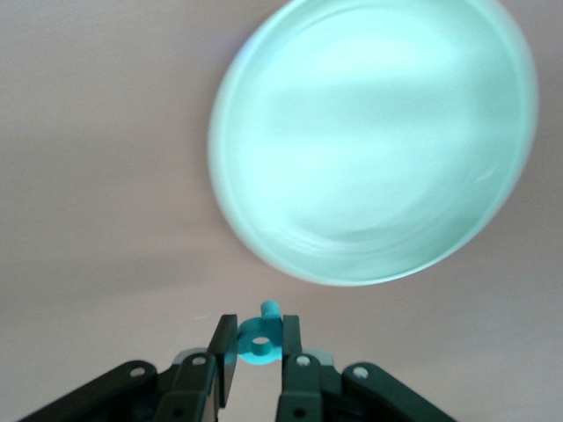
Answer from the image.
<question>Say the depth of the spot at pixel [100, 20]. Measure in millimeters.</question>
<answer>About 195 mm.</answer>
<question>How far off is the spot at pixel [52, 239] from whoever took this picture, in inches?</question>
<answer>About 10.0 in.</answer>
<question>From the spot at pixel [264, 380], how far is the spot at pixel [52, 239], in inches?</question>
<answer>Roughly 9.0 in in a straight line.</answer>
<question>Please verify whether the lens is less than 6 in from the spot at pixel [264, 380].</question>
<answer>nope</answer>
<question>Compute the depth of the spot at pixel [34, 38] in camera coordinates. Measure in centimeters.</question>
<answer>It's about 19.7 cm away.</answer>
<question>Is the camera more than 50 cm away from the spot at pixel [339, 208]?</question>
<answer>nope</answer>
